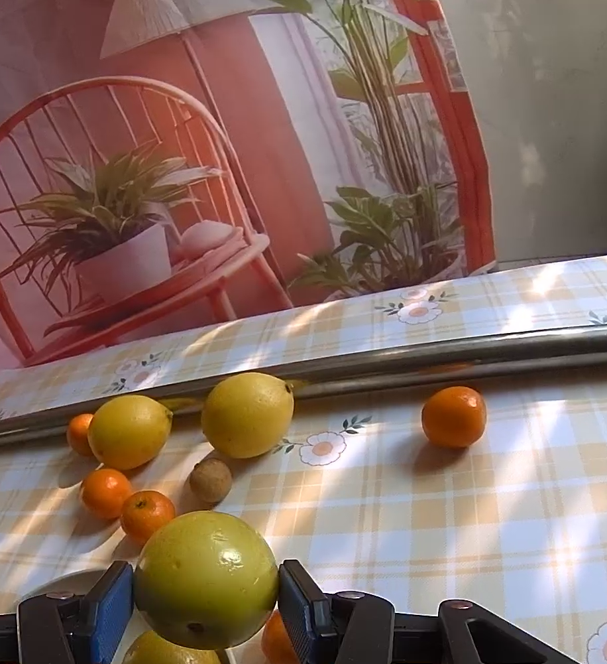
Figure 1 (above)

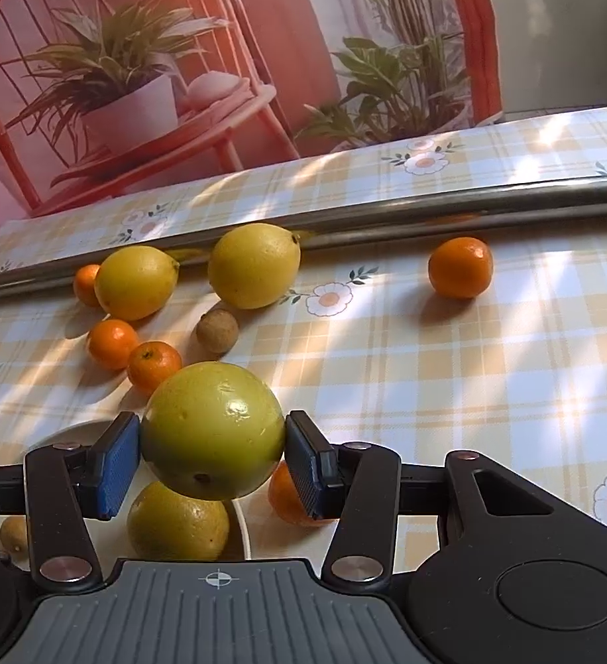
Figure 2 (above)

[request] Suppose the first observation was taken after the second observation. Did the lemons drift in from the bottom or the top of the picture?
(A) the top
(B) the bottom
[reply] A
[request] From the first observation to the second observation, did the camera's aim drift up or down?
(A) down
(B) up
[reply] A
